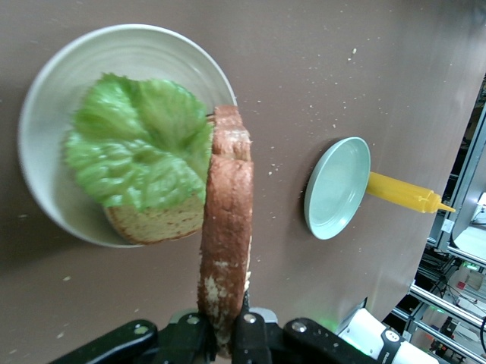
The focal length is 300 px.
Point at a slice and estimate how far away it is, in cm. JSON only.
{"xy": [228, 208], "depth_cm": 10.8}
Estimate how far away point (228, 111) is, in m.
0.155
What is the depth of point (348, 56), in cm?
46.6
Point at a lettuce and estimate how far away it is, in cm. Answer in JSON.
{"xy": [140, 136], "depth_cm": 24.8}
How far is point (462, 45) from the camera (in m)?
0.826
